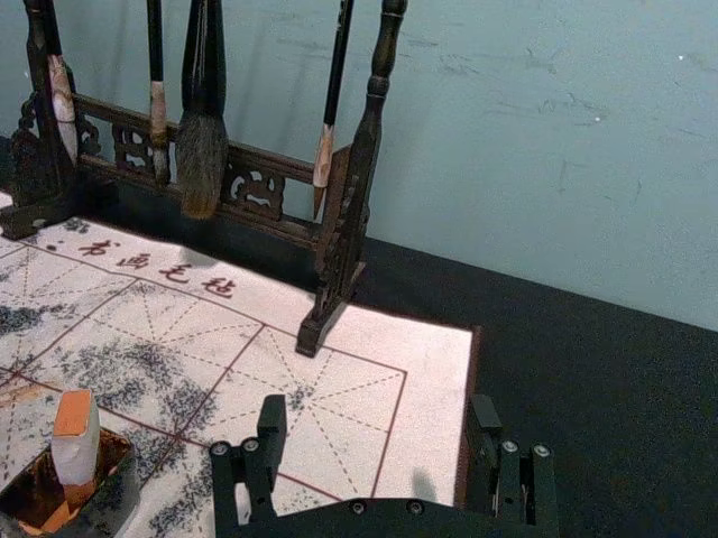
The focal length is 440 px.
the square black cup near (118, 507) range from camera ... 17 cm
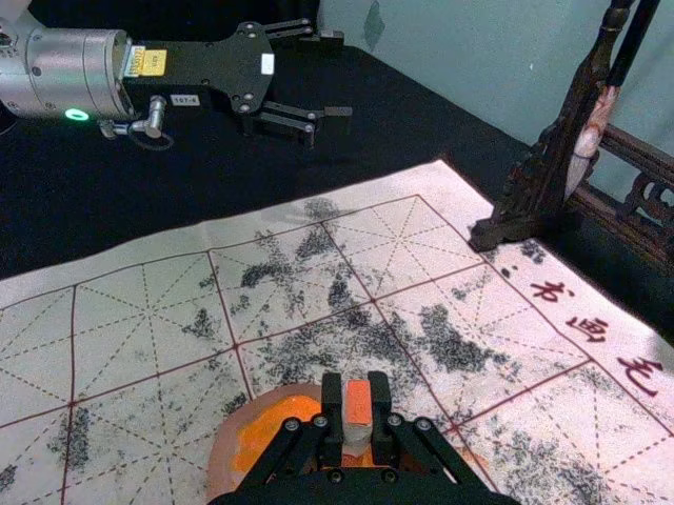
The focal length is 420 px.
the spot at (653, 319) range from camera ... 27 cm
